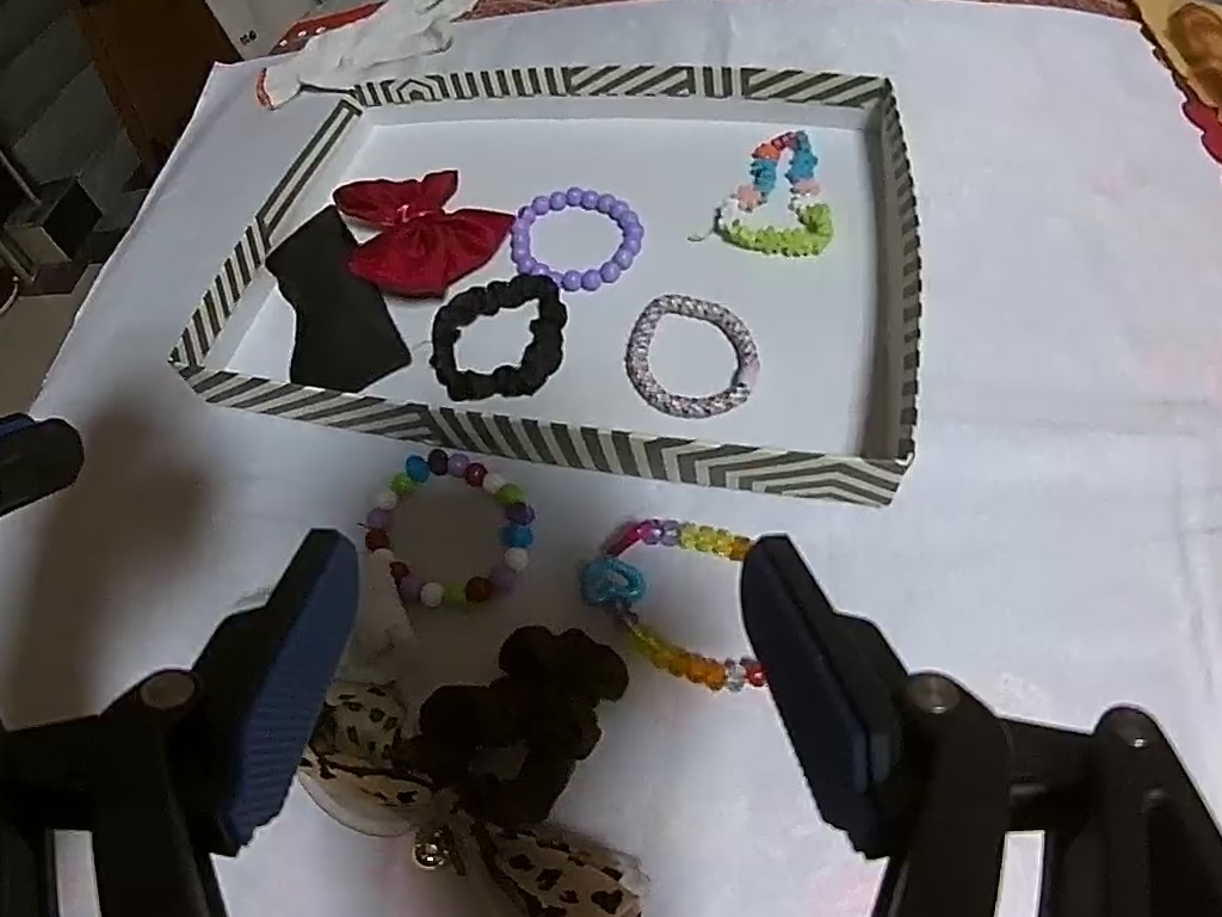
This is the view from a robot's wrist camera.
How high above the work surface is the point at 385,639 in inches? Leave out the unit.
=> 1.0
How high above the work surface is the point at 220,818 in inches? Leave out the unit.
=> 7.2
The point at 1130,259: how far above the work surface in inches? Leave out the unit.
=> 0.0
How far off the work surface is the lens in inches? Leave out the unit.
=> 9.9
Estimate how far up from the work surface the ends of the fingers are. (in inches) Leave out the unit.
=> 5.1
